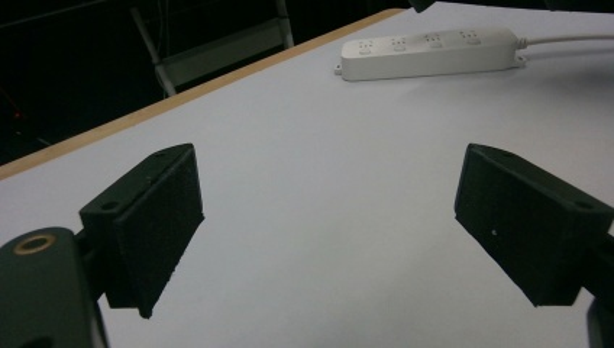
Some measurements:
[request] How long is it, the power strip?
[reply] about 197 mm
